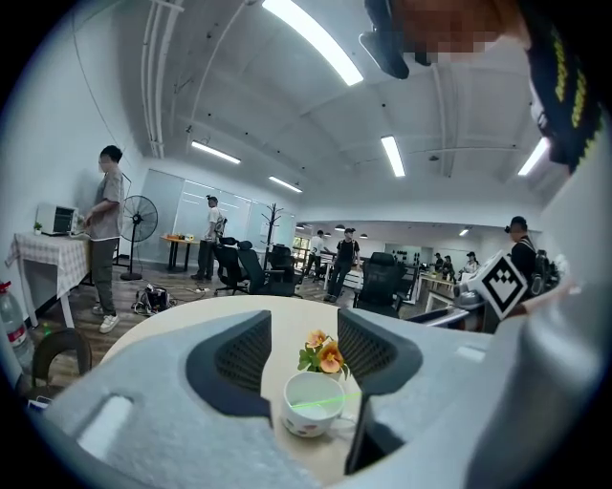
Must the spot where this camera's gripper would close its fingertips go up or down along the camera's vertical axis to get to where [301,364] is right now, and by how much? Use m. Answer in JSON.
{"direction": "down", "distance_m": 0.198}

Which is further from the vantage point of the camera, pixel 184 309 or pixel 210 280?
pixel 210 280

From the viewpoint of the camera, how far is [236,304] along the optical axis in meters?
0.611

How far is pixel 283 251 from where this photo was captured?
232.0 cm

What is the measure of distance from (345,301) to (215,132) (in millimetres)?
5147

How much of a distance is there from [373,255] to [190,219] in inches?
179.93

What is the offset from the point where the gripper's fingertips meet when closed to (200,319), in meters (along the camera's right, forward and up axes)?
(-0.384, 0.300, -0.223)

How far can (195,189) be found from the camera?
11.248 feet

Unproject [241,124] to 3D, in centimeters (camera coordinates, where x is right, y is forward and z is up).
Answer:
(-159.8, 280.4, 290.4)

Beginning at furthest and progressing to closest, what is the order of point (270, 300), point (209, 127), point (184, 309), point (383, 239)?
1. point (383, 239)
2. point (209, 127)
3. point (270, 300)
4. point (184, 309)

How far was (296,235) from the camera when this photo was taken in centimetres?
605.2

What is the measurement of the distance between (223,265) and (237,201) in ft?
9.981

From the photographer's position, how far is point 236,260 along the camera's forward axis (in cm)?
205.2

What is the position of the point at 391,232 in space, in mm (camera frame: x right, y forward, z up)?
(3931, 6096, 437)

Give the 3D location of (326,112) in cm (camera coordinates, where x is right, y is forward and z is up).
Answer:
(40.8, 231.8, 262.6)

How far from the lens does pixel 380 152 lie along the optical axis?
10.322 ft

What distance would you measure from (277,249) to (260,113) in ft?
9.907

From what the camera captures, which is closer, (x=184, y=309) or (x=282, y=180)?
(x=184, y=309)

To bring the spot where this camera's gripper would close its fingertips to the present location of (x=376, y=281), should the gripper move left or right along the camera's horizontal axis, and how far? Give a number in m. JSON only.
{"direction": "right", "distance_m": 0.955}

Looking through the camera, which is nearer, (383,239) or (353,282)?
(353,282)

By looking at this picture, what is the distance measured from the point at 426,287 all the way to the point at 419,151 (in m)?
4.589

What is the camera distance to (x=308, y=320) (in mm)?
626

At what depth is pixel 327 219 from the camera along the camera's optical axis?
531.1 centimetres

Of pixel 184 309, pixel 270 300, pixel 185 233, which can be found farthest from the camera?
pixel 185 233

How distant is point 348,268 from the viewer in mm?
3252

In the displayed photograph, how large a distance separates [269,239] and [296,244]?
3505 millimetres

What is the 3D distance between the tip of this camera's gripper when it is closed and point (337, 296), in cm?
328.4
